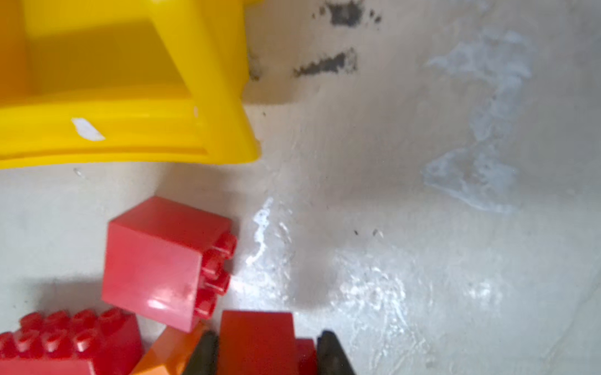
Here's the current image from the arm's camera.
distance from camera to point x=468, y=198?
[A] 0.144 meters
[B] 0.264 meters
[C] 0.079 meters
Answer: A
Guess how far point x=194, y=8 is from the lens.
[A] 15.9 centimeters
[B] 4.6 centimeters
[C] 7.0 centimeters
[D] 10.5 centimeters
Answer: C
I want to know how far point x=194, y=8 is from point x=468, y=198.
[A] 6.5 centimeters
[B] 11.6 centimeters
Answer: B
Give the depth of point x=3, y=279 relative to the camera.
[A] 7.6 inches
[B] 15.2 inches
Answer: A
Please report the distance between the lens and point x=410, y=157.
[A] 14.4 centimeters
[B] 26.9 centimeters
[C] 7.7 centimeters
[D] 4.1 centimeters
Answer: A
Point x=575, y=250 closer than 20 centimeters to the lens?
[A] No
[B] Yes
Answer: B
